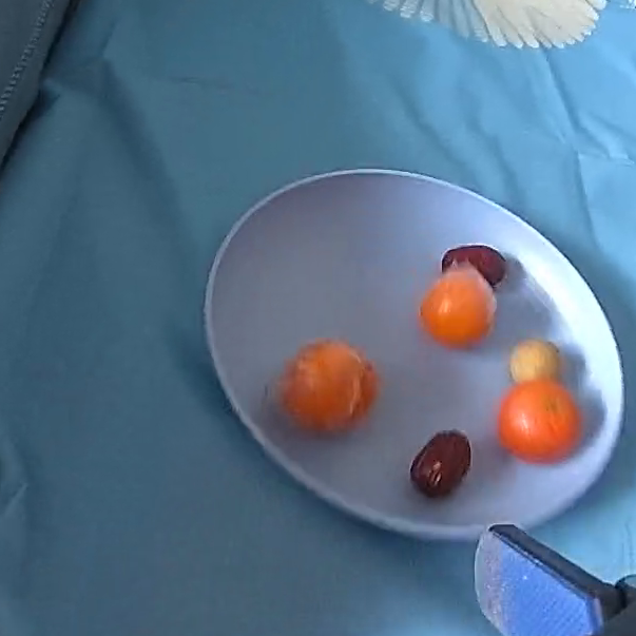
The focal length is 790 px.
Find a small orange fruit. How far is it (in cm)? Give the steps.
Position in the image: (456, 310)
Edges: (432, 284), (488, 331)
Apparent size = sqrt((488 - 432)**2 + (331 - 284)**2) = 73 px
True size ~ 3.5 cm
Depth = focal length * true size / apparent size = 790 * 3.5 / 73 = 37.9 cm
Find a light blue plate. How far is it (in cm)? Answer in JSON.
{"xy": [339, 253], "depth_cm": 38.6}
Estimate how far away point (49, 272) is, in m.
0.365
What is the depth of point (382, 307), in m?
0.374
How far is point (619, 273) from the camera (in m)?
0.419
